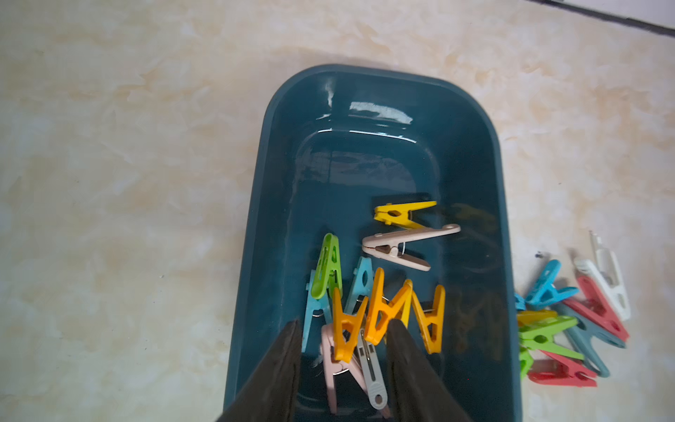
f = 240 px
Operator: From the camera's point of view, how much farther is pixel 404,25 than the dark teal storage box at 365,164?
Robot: ~41 mm
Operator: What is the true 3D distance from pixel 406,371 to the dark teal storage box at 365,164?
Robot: ~163 mm
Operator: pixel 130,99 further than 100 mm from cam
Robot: yes
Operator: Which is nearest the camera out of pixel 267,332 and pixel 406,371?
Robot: pixel 406,371
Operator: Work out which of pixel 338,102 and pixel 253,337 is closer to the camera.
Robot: pixel 253,337
